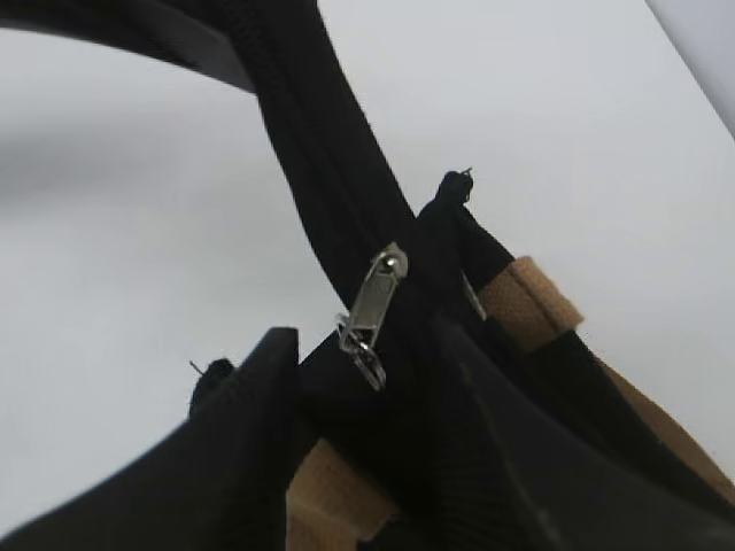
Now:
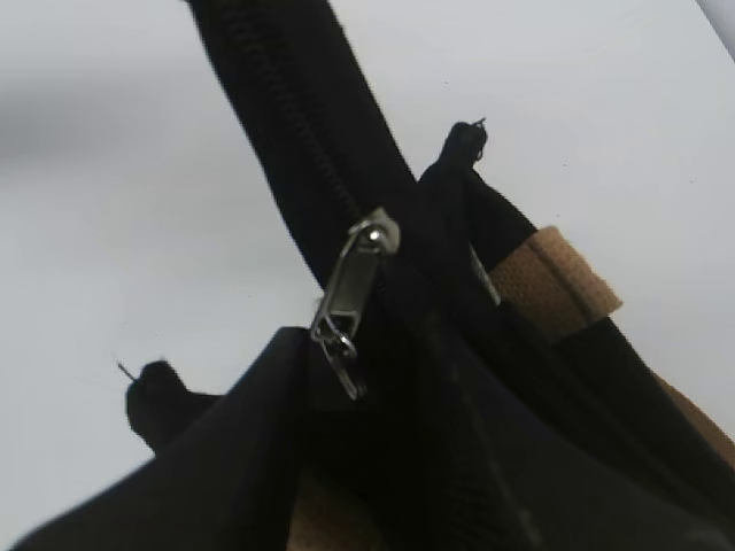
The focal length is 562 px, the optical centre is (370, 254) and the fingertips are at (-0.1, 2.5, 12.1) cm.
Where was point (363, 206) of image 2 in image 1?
[380, 240]
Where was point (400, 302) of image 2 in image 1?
[403, 316]
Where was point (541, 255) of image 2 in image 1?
[518, 279]
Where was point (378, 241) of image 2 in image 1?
[393, 267]
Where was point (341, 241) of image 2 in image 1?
[365, 268]
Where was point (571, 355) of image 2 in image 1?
[542, 360]
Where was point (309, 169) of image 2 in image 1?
[334, 212]
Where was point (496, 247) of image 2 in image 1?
[482, 272]
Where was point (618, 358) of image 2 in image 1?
[580, 363]
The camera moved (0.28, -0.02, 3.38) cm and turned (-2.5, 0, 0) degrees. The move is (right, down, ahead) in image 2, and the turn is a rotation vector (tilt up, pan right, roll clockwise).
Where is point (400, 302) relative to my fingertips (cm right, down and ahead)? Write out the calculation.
In image 1: (403, 316)
Lens distortion: small
Corrected for the turn = (403, 316) rotated by (2.5, 0, 0) degrees = (403, 291)
Disparity in y = 291 - 302 = -11 px
Pixels from centre = 291 - 254 = 37 px
Depth = (focal length × move down - pixels from centre × move ahead) / disparity = (562 × (-0.02) - 37 × 3.38) / (-11) = (-11.24 - 125.06) / (-11) = -136.3 / (-11) = 12.4 cm
Right of the camera = (x - centre x) × depth / focal length = (400 - 370) × 12.4 / 562 = 0.7 cm
Down from the camera = (y - centre y) × depth / focal length = (302 - 254) × 12.4 / 562 = 1.1 cm
From the fingertips = (right, down, depth) - fingertips = (0.7, 1.1, 12.4) - (-0.1, 2.5, 12.1) = (0.8, -1.4, 0.3) cm
If I closed now, would that point be between the fingertips? maybe
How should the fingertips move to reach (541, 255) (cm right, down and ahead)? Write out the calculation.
In image 1: (518, 279)
Lens distortion: small
Corrected for the turn = (518, 279) rotated by (2.5, 0, 0) degrees = (518, 254)
Disparity in x = 518 - 541 = -23 px
Pixels from centre = 518 - 370 = 148 px
Depth = (focal length × move right - pixels from centre × move ahead) / disparity = (562 × 0.28 - 148 × 3.38) / (-23) = (157.36 - 500.24) / (-23) = -342.88 / (-23) = 14.9 cm
Right of the camera = (x - centre x) × depth / focal length = (541 - 370) × 14.9 / 562 = 4.5 cm
Down from the camera = (y - centre y) × depth / focal length = (255 - 254) × 14.9 / 562 = 0.0 cm
From the fingertips = (right, down, depth) - fingertips = (4.5, 0.0, 14.9) - (-0.1, 2.5, 12.1) = (4.6, -2.5, 2.8) cm
If I closed now, would that point be between the fingertips? no
